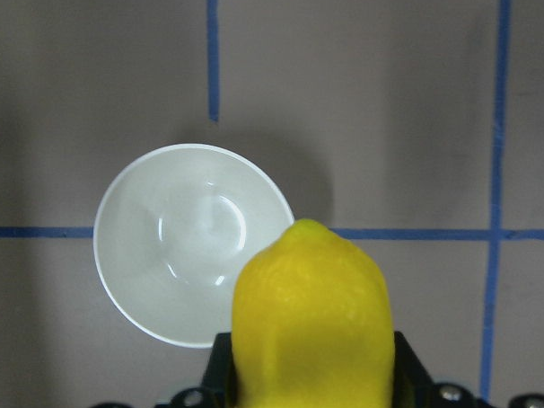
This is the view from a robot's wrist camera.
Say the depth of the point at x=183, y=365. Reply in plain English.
About 15.5 in from the camera.
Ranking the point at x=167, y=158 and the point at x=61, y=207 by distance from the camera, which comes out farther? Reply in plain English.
Farther: the point at x=61, y=207
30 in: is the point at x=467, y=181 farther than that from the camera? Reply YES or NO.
NO.
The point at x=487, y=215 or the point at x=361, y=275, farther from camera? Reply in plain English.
My answer is the point at x=487, y=215.
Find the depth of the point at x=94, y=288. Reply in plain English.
The depth is 15.3 in.
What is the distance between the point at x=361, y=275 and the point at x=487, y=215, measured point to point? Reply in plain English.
The distance is about 10.8 in.
